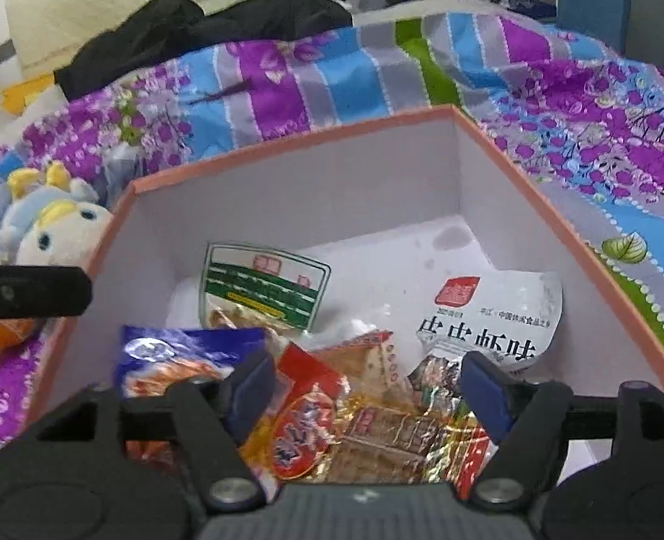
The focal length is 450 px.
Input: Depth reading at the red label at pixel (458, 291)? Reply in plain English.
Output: I'd say 0.305 m.
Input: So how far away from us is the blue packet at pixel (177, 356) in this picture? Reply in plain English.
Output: Somewhere near 0.315 m.
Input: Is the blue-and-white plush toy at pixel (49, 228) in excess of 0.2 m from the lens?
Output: Yes
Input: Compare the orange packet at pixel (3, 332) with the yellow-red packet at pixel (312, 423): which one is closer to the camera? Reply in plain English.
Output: The yellow-red packet is nearer.
